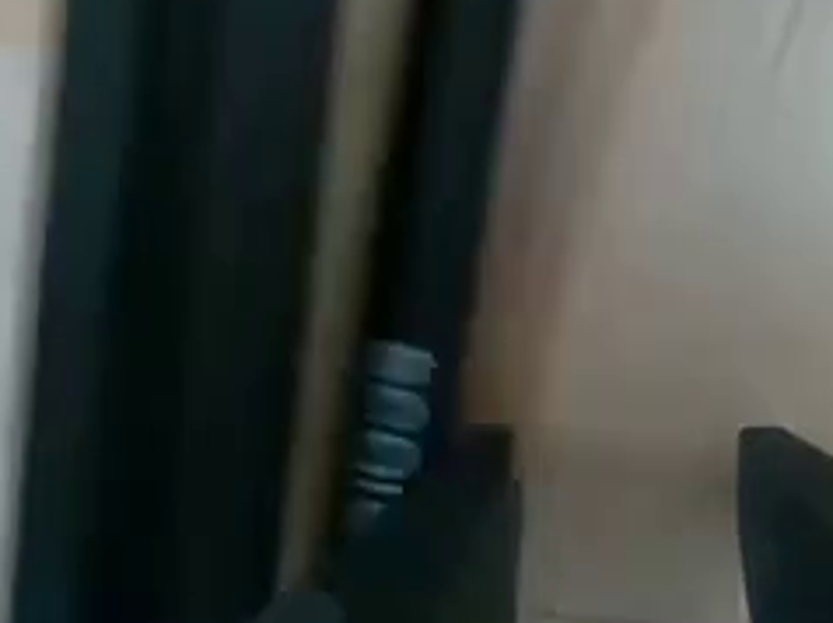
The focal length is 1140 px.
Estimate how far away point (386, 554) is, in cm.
7.8
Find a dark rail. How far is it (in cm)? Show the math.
Location: (183, 131)
Edge pixels: (53, 159), (315, 184)
Apparent size = sqrt((315 - 53)^2 + (184 - 159)^2) = 263 px
True size: about 2.1 cm
Distance from the camera = focal length * true size / apparent size = 1140 * 2.1 / 263 = 9.1 cm
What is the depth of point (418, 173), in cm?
10.3
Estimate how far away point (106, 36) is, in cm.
9.2
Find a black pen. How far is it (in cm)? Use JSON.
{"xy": [442, 96], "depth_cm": 10.3}
